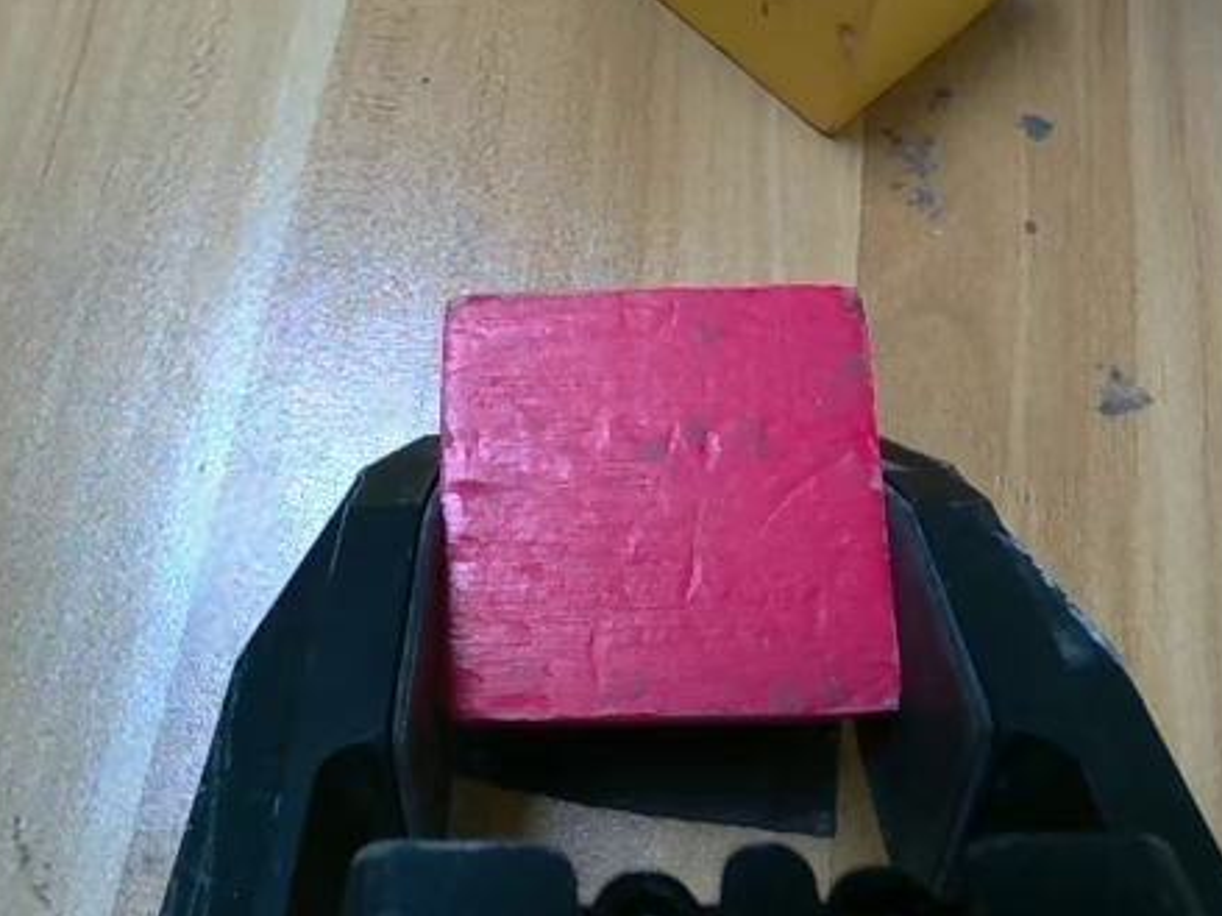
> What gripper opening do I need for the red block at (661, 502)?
4.3cm
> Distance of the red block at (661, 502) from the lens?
10.7cm
